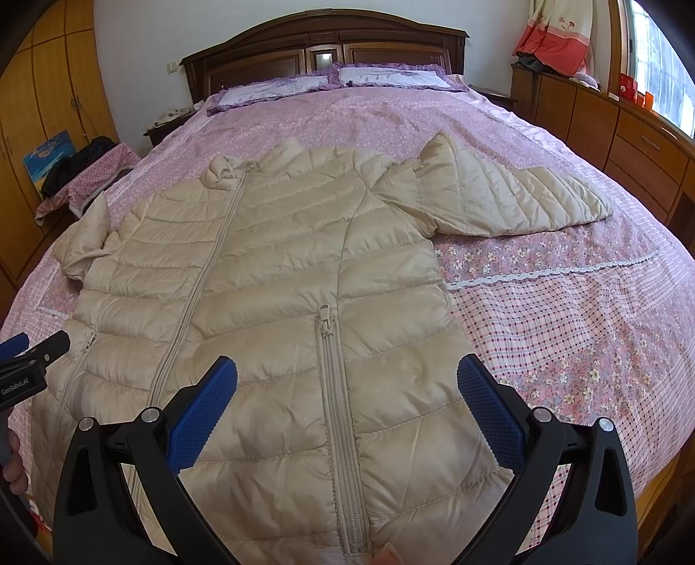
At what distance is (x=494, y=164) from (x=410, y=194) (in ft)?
0.53

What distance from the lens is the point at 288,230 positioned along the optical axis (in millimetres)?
244

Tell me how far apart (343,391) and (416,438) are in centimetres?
4.6

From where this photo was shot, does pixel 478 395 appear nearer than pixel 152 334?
Yes

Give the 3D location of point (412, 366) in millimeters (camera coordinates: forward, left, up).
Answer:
(142, -37, -45)

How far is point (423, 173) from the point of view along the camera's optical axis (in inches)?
10.07

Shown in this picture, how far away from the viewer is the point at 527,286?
0.20m

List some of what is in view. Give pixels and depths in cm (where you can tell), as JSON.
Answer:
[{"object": "dark wooden headboard", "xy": [322, 48]}, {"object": "jacket", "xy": [282, 270], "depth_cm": 20.8}, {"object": "low wooden cabinet", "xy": [608, 126]}]

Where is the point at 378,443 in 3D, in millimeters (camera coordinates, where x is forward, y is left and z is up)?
(113, -16, -76)

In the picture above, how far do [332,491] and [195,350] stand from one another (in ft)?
0.43

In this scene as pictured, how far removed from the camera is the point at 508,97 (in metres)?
1.35

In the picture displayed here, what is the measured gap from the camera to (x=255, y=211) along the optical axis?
11.34 inches

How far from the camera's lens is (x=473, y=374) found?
0.09m

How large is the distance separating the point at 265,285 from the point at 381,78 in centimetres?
150.9

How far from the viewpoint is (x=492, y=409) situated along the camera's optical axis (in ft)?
0.24

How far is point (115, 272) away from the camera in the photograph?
234 mm

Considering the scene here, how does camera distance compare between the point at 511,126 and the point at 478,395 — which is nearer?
the point at 478,395

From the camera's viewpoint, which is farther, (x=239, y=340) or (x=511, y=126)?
(x=511, y=126)
